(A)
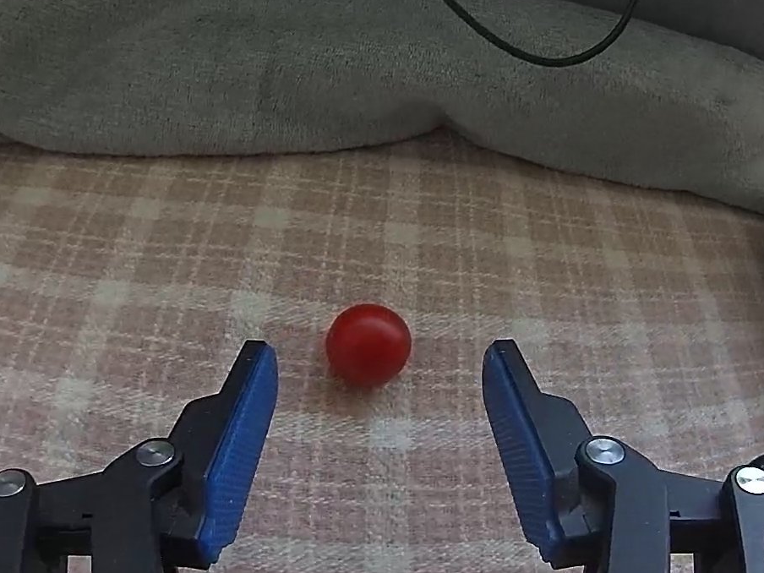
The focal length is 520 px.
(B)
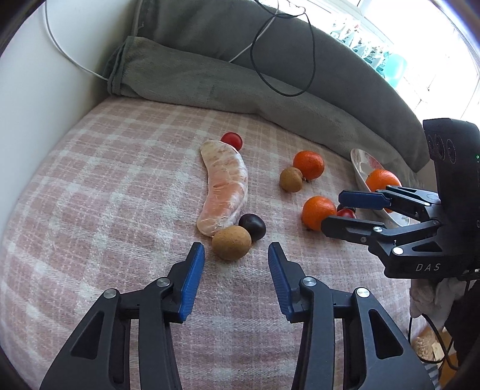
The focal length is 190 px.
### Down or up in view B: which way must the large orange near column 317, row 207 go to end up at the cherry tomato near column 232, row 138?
up

